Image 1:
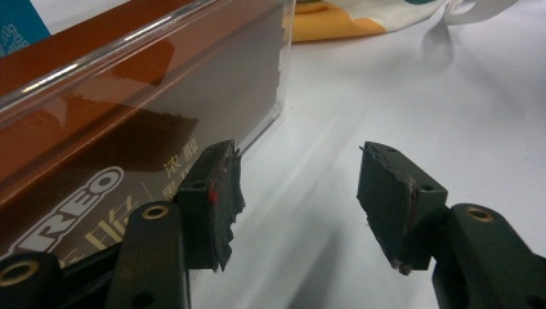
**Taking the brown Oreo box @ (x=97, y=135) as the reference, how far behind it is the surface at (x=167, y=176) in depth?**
29 mm

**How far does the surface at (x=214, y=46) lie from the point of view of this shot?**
89 mm

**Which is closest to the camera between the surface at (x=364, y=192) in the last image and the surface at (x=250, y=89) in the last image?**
The surface at (x=364, y=192) in the last image

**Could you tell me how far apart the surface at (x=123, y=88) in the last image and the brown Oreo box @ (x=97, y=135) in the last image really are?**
13 mm

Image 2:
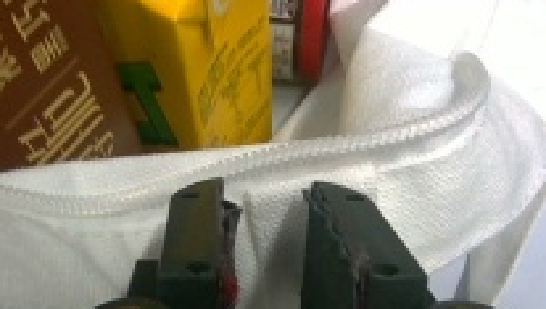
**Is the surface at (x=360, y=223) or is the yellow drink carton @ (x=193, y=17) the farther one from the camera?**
The yellow drink carton @ (x=193, y=17)

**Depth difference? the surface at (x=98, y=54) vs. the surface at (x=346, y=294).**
54 mm

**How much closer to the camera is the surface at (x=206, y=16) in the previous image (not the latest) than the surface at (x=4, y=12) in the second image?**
27 mm

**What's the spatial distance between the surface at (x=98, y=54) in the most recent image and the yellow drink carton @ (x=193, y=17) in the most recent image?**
26 mm

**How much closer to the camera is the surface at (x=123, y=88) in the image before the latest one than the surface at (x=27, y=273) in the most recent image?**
25 mm

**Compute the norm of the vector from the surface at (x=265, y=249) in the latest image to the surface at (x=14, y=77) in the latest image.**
63 mm

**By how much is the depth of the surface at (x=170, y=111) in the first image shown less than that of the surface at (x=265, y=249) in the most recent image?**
34 mm

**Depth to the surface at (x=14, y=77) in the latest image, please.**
116 mm

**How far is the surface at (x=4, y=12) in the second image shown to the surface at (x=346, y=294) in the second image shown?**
82 mm

